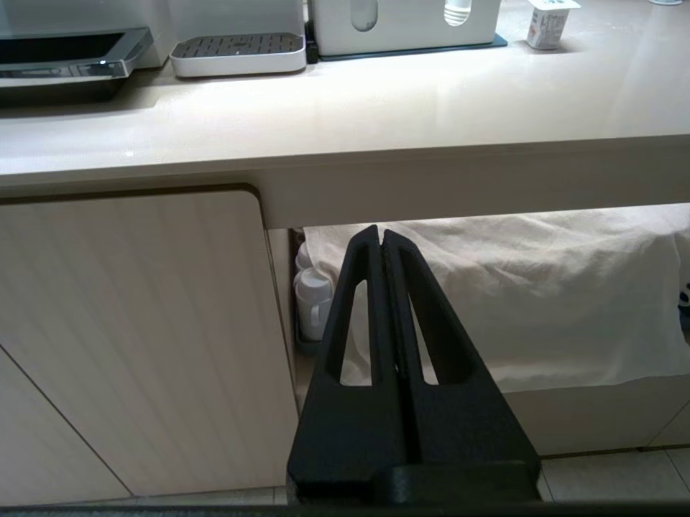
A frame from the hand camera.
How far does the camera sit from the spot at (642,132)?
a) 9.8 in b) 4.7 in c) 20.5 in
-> c)
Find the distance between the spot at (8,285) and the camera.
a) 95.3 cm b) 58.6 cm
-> b)
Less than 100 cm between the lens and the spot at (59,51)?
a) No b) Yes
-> b)
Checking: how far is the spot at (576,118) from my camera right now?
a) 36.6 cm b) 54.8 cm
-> b)
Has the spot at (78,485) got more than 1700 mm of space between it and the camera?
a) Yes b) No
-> b)
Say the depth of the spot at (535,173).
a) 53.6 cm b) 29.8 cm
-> a)
